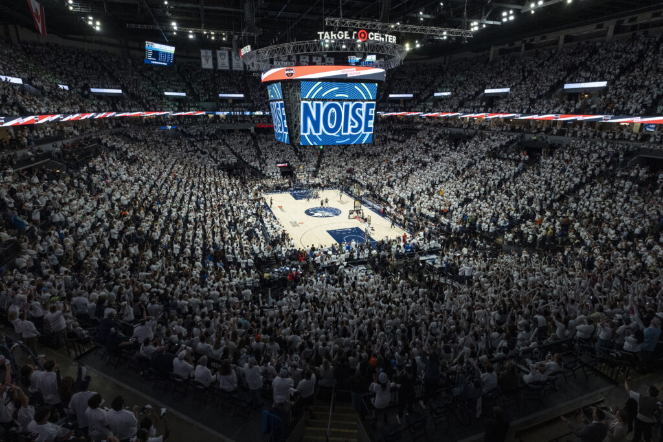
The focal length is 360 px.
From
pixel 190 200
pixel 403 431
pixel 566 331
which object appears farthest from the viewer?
pixel 190 200

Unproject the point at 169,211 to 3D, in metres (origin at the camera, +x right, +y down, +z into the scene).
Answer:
(-9.23, -0.52, 20.62)

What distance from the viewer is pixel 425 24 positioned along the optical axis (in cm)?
3294

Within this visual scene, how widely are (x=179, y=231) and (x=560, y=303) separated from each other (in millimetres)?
15609

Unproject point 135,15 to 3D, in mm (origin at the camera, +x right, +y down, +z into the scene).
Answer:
(-17496, -18335, 32250)

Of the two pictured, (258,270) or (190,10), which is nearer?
(258,270)

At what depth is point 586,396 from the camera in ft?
22.1

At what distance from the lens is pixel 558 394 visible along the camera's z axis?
6.80 metres

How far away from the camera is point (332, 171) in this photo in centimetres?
4069

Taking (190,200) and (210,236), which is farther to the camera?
(190,200)

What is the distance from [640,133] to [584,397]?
25.4 m

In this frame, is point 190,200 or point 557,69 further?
point 557,69

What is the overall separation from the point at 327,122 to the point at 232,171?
56.6 feet

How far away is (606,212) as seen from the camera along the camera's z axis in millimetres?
19062

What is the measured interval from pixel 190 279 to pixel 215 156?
3020 cm

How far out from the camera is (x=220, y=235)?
19.7 metres

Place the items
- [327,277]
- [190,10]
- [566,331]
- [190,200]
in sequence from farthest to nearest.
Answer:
1. [190,10]
2. [190,200]
3. [327,277]
4. [566,331]

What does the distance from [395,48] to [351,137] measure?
23.4ft

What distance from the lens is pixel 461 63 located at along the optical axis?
4800 cm

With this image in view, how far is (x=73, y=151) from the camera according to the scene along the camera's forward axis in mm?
23969

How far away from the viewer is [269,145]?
4666 centimetres

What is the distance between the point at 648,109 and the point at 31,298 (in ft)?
110

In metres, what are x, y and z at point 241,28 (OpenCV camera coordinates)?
(-8.85, -18.98, 35.62)
